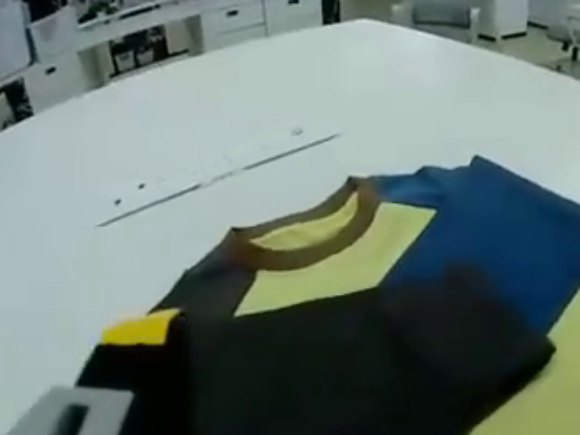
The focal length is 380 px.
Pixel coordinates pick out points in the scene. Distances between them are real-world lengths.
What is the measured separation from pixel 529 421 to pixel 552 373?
0.115 ft

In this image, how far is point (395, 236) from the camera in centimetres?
27.9

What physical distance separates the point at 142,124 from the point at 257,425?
496 mm

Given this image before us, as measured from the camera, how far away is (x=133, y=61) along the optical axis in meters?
4.138

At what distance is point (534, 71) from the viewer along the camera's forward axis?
516 mm

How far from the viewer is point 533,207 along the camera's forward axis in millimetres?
258

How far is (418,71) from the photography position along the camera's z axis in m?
0.564

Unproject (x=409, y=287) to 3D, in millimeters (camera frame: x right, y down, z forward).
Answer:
(77, 48, 237)

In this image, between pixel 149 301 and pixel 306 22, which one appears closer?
pixel 149 301

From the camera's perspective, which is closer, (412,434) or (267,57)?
(412,434)

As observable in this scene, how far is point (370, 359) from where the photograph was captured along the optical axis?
0.663ft

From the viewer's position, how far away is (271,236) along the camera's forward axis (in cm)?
30.1

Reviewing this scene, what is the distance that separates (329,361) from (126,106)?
0.614 metres

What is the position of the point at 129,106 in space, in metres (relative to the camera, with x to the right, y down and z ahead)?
(-0.313, -0.187, 0.637)

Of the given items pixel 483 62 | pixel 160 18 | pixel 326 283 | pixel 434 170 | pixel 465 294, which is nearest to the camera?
pixel 465 294

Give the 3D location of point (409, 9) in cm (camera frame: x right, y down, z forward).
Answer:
(81.0, -152.5, 232.8)

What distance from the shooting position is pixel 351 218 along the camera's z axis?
0.305m

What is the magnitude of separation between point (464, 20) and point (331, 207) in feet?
8.307

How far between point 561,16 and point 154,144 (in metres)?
5.042

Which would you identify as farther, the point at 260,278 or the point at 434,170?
the point at 434,170

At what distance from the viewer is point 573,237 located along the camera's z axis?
0.221 m

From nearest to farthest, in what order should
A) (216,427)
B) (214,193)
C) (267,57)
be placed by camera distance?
(216,427) → (214,193) → (267,57)

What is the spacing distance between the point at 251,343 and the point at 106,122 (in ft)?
1.748
